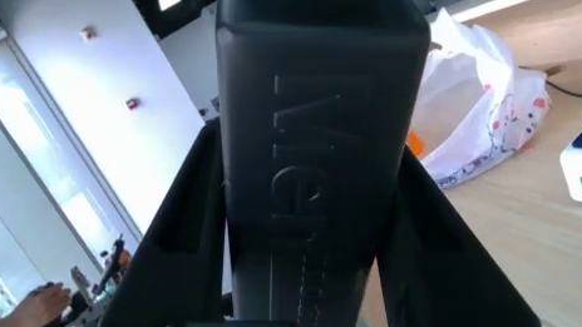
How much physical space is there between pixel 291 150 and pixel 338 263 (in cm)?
3.5

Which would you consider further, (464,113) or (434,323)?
(464,113)

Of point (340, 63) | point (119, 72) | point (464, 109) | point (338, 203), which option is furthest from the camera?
point (119, 72)

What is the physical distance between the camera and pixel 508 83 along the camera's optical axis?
0.569m

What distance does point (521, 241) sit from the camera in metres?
0.432

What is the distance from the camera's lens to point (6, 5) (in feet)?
11.380

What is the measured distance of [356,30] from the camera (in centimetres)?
6.3

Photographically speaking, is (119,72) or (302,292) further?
(119,72)

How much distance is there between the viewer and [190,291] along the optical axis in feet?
0.235

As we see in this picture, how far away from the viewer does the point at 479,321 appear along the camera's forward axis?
2.74 inches

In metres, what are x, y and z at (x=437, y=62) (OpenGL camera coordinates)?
(0.263, 0.183, -0.749)

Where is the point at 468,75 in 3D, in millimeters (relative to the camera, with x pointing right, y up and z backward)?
(311, 154, -733)

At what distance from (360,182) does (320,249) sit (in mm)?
21

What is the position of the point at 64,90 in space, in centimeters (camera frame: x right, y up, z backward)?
(-211.5, 67.7, -368.7)

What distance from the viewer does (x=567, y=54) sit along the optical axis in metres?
0.801

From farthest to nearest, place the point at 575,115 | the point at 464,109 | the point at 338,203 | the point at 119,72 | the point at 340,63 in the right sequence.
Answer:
the point at 119,72, the point at 464,109, the point at 575,115, the point at 338,203, the point at 340,63

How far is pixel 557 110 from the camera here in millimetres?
640

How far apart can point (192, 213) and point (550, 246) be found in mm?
419

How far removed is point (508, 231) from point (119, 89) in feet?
12.908

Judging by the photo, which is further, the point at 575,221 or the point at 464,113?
the point at 464,113

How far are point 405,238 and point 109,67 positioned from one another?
165.34 inches

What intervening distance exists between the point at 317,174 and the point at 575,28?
88.1cm

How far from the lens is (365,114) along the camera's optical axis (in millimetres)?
72
